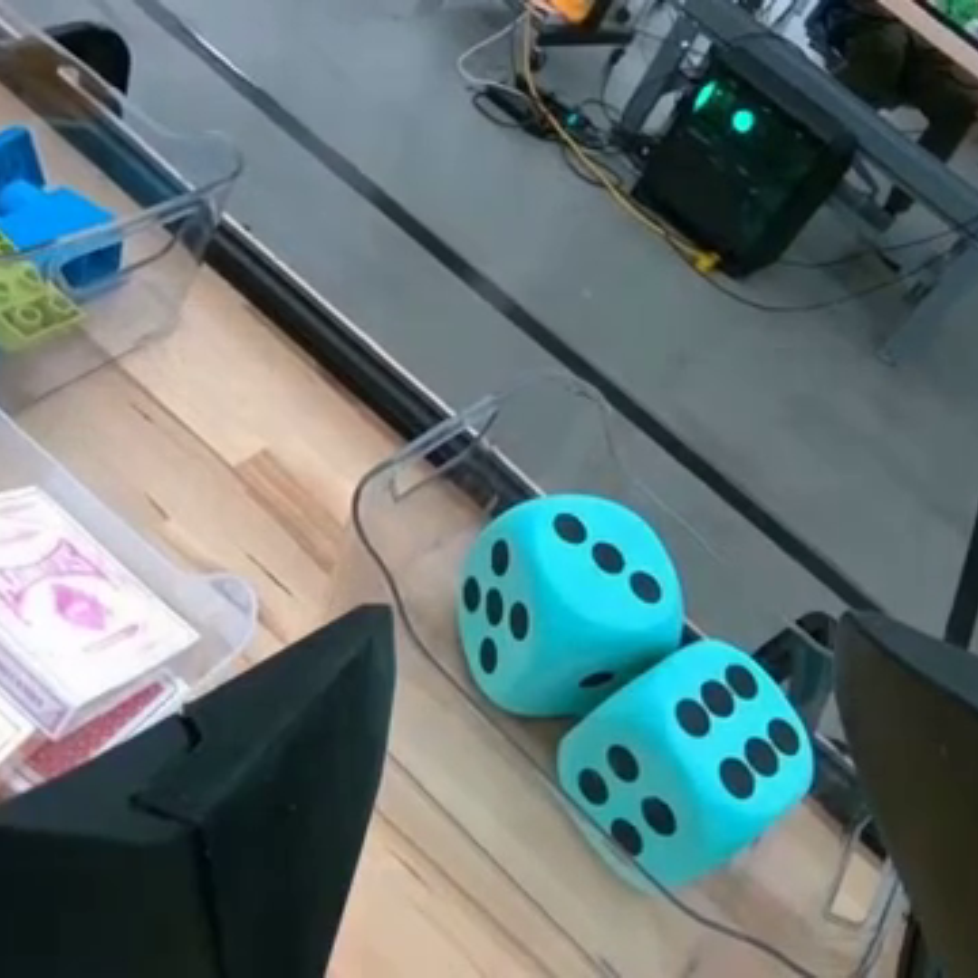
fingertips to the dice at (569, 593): 27.1 centimeters
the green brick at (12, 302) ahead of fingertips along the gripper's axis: 28.9 centimeters
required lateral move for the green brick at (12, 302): Left
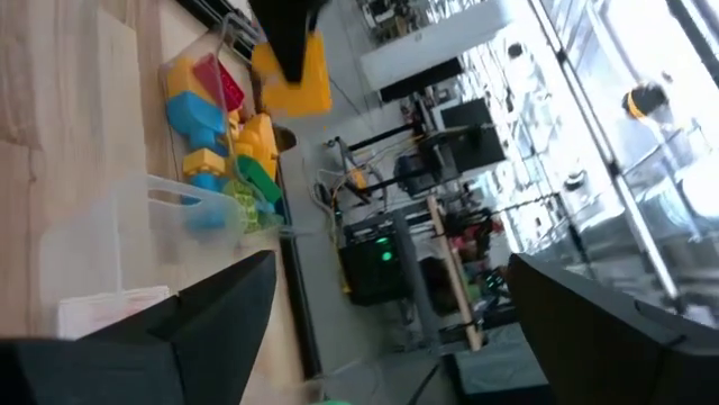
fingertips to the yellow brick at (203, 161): 35.2 centimeters
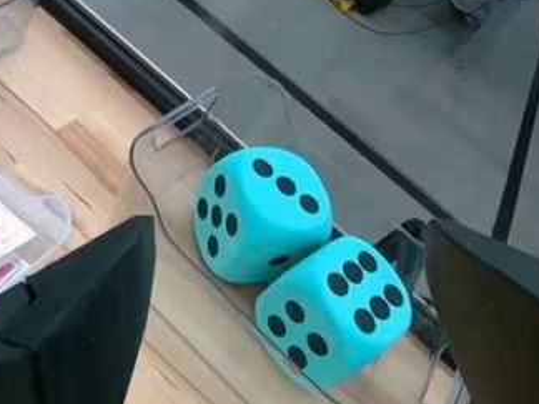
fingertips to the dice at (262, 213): 26.9 centimeters
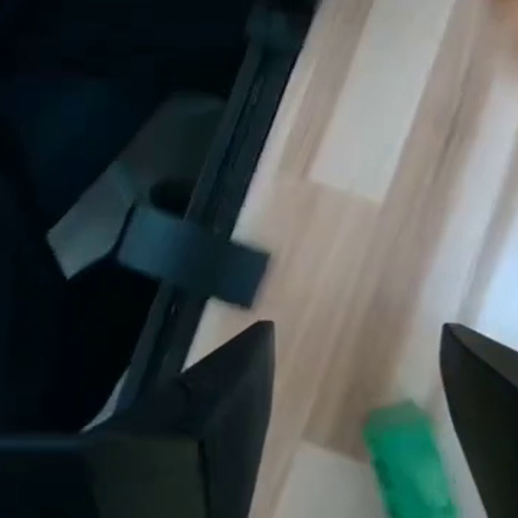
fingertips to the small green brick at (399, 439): 6.8 centimeters
